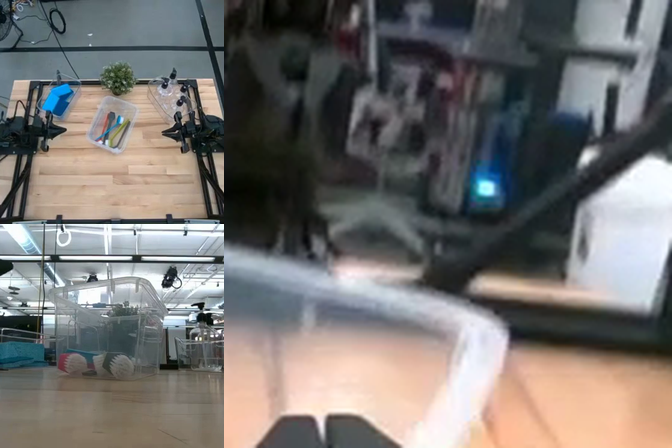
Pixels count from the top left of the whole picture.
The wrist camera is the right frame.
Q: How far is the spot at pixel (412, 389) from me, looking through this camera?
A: 0.371 m.
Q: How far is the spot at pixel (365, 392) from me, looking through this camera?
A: 0.379 m.
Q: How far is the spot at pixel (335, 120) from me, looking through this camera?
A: 0.576 m.
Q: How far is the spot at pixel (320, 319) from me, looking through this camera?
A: 0.376 m.
